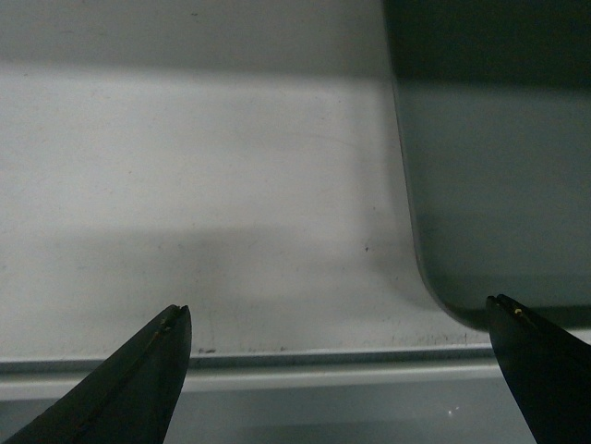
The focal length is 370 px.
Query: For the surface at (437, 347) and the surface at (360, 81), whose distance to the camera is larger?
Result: That's the surface at (360, 81).
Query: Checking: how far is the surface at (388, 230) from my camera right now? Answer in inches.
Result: Around 6.2 inches.
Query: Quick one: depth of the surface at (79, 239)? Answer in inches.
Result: The surface at (79, 239) sits about 5.8 inches away.
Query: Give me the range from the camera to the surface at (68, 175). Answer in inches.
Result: The surface at (68, 175) sits about 6.0 inches away.
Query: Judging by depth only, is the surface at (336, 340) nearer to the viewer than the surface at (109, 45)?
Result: yes
